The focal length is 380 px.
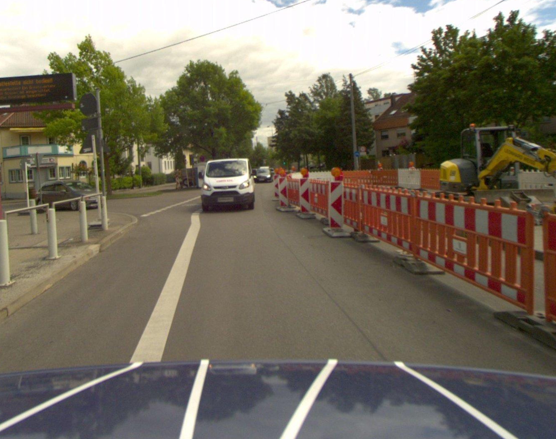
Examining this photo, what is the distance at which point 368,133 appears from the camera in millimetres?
54478

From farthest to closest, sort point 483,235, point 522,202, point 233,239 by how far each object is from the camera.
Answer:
point 522,202 > point 233,239 > point 483,235

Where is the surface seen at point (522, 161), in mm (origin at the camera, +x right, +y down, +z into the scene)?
(5551, -1423, 10048)

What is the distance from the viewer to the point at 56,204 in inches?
691

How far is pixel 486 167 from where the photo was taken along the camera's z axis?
11538 mm

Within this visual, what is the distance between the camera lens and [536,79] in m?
28.1

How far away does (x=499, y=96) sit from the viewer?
23669 millimetres

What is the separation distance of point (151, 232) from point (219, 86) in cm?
2515

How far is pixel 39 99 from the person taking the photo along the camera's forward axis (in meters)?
6.60

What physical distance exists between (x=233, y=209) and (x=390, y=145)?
43497mm

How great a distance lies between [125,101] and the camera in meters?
22.9

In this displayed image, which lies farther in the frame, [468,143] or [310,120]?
[310,120]

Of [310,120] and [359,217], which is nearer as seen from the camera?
[359,217]

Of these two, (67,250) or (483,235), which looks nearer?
(483,235)

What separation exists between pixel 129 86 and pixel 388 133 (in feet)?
130

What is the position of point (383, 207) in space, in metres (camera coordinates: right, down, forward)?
(1.78, -0.24, 7.25)

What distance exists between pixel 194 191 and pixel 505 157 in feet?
67.2

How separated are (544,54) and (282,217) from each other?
22.5 m

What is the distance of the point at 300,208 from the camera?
1171 cm

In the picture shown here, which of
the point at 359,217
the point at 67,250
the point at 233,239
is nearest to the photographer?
the point at 67,250

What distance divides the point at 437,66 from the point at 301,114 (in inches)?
1646

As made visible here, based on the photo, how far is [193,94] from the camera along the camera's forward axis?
29.1m

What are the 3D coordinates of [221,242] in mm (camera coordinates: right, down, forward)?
(-1331, 521, 8587)
